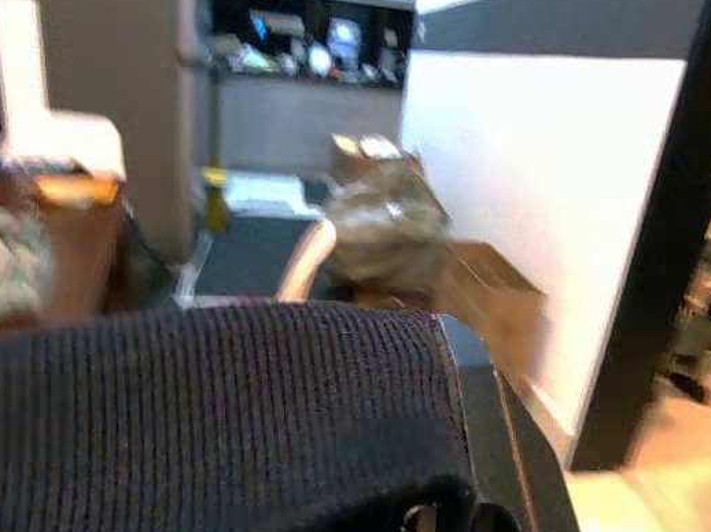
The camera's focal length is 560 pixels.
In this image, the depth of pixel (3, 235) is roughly 26.5in.
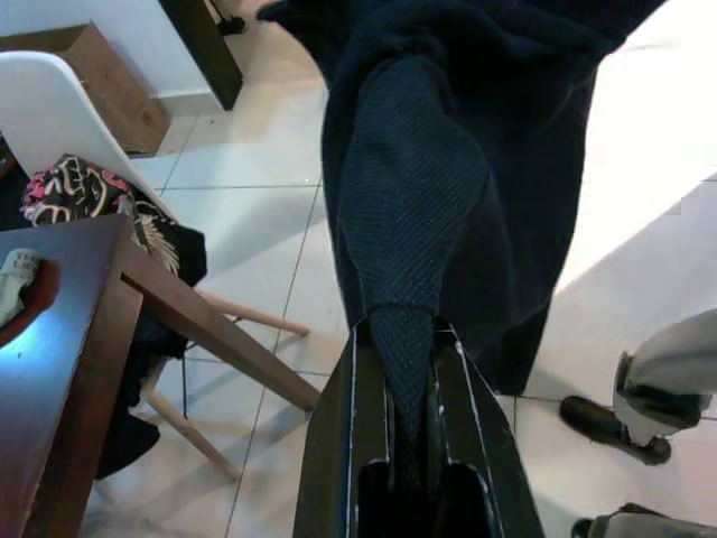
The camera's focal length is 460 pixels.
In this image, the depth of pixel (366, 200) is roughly 3.8in.
